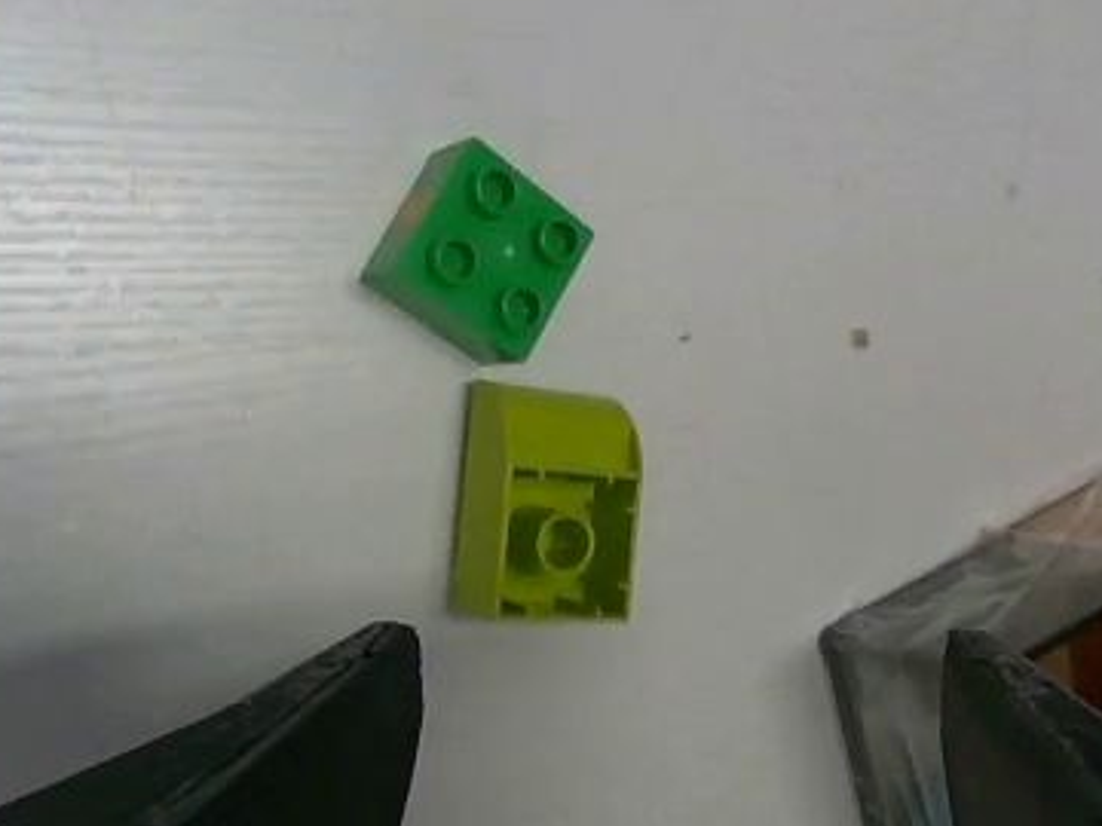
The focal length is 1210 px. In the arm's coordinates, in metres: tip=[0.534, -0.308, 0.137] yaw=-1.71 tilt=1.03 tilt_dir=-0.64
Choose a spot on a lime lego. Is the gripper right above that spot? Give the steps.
Lime lego: pixel (549, 500)
Going straight down, the gripper lands at: (341, 587)
Error right in the image ≈ 0.035 m
Error up in the image ≈ 0.017 m
Image right, in the arm's axes = (cos(yaw), sin(yaw)) = (cos(-1.71), sin(-1.71)) = (-0.139, -0.990)
Image up, in the arm's axes = (-sin(yaw), cos(yaw)) = (0.990, -0.139)
Move = error right × image right + error up × image up = 0.035 × (-0.139, -0.990) + 0.017 × (0.990, -0.139) = (0.012, -0.037) m
New position = tip + move = (0.534, -0.308) + (0.012, -0.037) = (0.546, -0.345) m
Length of the move = √(0.012² + (-0.037)²) = 0.039 m
Lined up (within 0.02 m)? 0.039 ≥ 0.02, so no
